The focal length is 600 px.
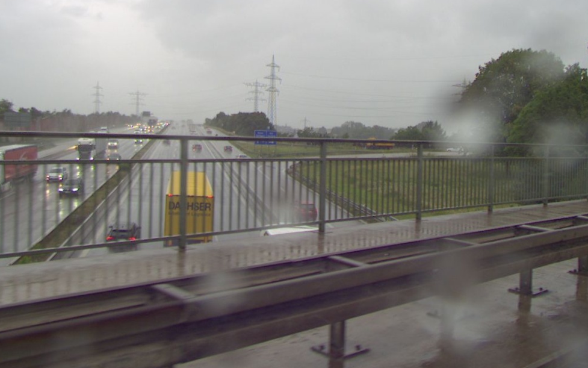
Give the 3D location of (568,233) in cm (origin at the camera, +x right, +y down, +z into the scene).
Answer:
(246, 42, 551)

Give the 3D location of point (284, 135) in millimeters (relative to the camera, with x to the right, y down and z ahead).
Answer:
(-138, -637, 8023)

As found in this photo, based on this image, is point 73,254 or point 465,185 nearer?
point 465,185

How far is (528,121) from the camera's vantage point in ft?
224

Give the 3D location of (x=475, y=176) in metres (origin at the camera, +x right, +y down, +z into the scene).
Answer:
(3.42, -0.14, 11.46)

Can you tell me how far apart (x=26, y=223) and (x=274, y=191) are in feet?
10.5

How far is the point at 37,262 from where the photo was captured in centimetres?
2740

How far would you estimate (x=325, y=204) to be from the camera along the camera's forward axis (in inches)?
341

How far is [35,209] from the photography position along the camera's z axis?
5808mm

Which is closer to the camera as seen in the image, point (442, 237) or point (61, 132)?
point (61, 132)

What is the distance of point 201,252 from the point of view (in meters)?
31.2

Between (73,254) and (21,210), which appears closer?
(21,210)

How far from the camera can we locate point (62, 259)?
31209 millimetres

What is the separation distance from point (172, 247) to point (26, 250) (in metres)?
7.40

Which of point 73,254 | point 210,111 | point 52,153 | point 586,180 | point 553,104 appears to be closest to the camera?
point 52,153

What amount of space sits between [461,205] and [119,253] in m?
23.6

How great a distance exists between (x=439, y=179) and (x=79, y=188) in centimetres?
653

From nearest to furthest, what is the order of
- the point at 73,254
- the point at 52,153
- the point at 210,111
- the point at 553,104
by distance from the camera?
the point at 52,153 → the point at 210,111 → the point at 73,254 → the point at 553,104

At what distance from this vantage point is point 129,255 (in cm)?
3265

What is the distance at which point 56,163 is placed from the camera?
6064mm

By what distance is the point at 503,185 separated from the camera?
12.2 metres

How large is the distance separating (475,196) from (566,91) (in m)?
62.1

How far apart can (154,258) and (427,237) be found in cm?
1919
